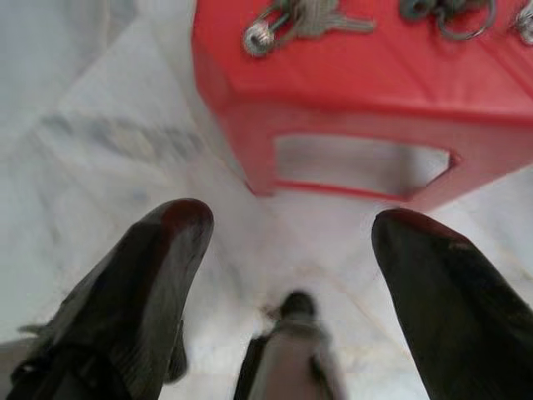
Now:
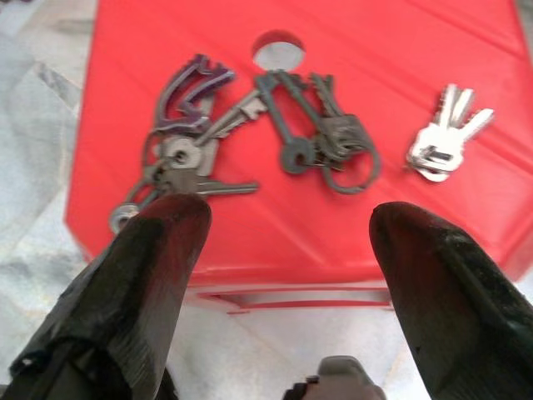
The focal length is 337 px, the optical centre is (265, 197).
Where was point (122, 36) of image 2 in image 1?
out of view
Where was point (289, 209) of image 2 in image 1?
[400, 49]
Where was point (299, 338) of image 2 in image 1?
[309, 221]
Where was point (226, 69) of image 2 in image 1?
out of view
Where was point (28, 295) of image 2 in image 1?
[60, 145]
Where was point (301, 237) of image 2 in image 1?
[406, 73]
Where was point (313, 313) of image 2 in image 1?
[325, 202]
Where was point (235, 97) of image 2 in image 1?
out of view
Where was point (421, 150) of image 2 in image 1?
[529, 13]
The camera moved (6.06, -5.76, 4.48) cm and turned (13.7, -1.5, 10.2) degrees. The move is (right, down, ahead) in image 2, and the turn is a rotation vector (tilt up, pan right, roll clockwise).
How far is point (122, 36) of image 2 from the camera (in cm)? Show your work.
Same point in image 1: out of view, so can't triangulate
Depth ≈ 22.2 cm
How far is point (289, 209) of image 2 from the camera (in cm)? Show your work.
Same point in image 1: (400, 49)
Lens distortion: small
Without the rotation = (400, 49) rotated by (-13.7, 1.5, -10.2) degrees = (380, 116)
Disparity in y = 116 - 209 = -93 px
Pixels from centre = 116 - 197 = -81 px
Depth = (focal length · move down - pixels from centre · move ahead) / disparity = (337 · (-5.76) - (-81) · 4.48) / (-93) = (-1941.12 - (-362.88)) / (-93) = -1578.24 / (-93) = 17.0 cm
